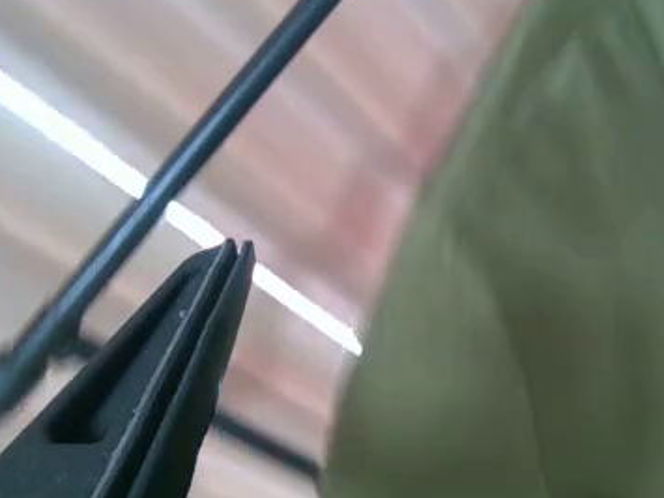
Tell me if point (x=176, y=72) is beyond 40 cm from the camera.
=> yes
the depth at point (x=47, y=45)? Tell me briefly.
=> Roughly 63 cm.
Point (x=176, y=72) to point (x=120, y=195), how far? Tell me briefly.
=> ~14 cm
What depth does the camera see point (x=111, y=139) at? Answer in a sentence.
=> It's about 67 cm away.
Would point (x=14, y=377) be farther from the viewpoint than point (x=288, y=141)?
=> no
